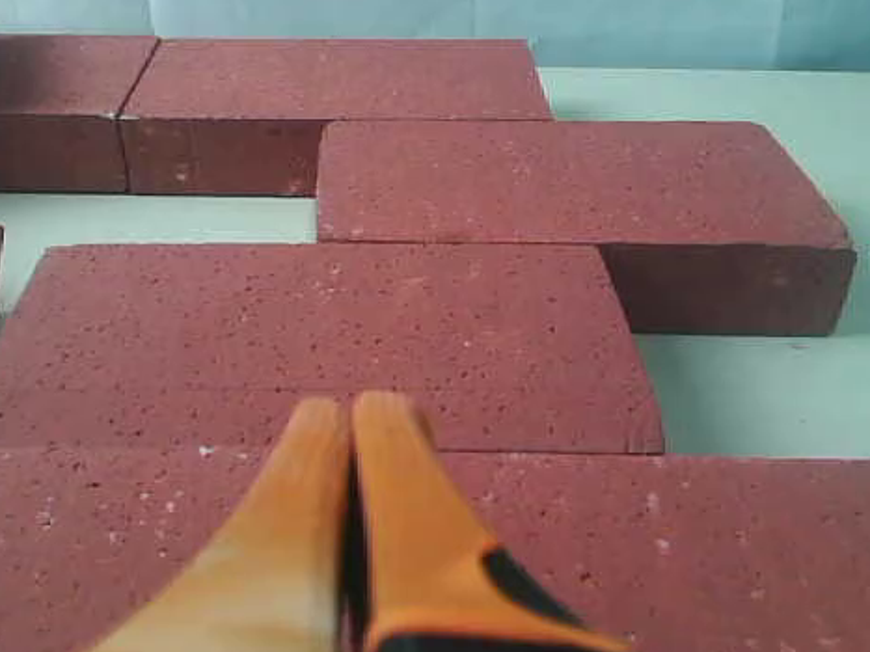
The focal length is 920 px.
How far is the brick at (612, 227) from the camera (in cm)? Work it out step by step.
Physical span ≈ 23.0 cm
Opposite edges: (319, 225), (844, 229)
Span in the image = √((844 - 319)² + (229 - 225)²) = 525 px
Distance = focal length · physical span / span in the image = 920 · 23.0 / 525 = 40.3 cm
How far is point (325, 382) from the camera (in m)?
0.324
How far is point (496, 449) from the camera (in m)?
0.298
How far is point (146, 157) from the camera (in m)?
0.518
